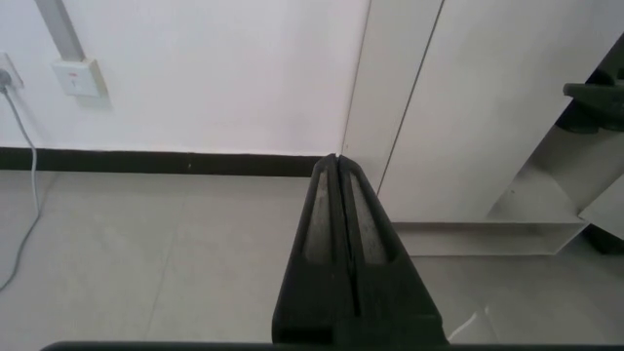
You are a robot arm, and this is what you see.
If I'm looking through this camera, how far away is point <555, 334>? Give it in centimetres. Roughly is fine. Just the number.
55
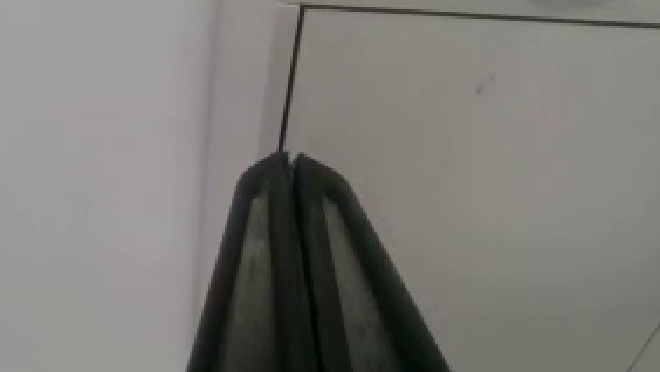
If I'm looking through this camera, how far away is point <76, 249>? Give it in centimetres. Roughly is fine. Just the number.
59
